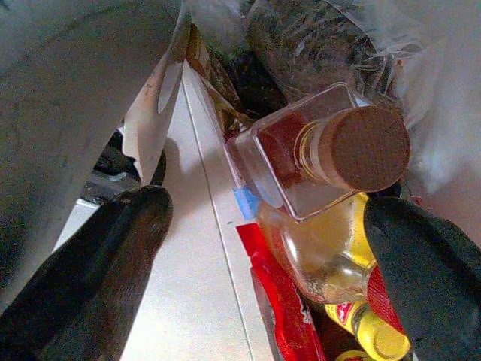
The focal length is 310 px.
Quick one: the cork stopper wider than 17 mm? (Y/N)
Y

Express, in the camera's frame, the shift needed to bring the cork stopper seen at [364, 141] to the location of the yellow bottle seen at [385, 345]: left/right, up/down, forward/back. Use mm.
right: 51; down: 118; forward: 94

